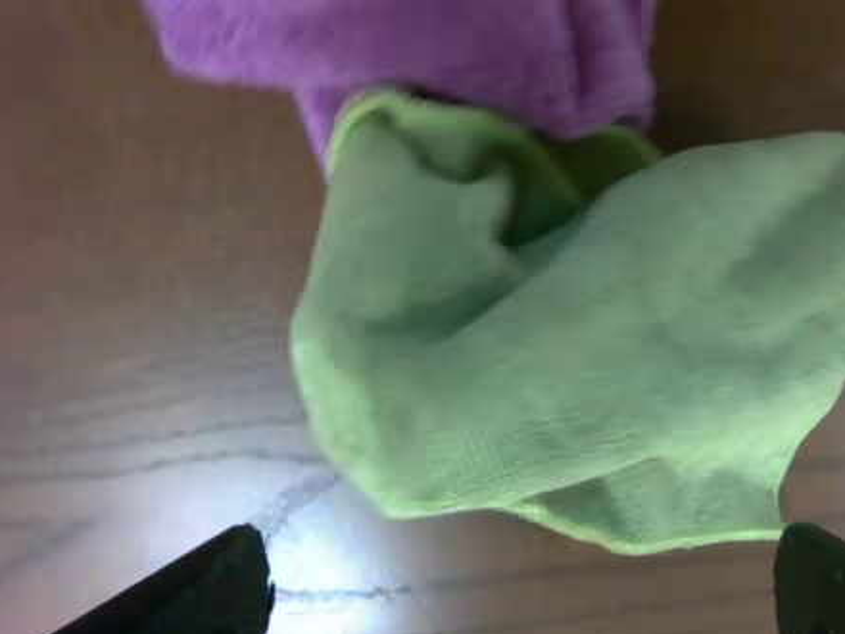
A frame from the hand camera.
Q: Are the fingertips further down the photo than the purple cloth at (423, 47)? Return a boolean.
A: True.
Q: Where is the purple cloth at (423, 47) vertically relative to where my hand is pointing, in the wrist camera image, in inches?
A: In the wrist view, the vertical jog that puts the tool tip in line with the purple cloth at (423, 47) is 3 inches up.
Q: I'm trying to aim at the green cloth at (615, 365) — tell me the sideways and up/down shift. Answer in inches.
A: In its own frame, the gripper should go toward the green cloth at (615, 365) by 1 inch right and 0 inches up.
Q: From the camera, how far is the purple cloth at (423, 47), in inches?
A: The depth of the purple cloth at (423, 47) is 6 inches.
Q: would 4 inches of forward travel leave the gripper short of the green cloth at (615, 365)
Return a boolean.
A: False
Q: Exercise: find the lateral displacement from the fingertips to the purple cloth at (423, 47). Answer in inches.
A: The horizontal offset in the image from the tool tip to the purple cloth at (423, 47) is 1 inch left.
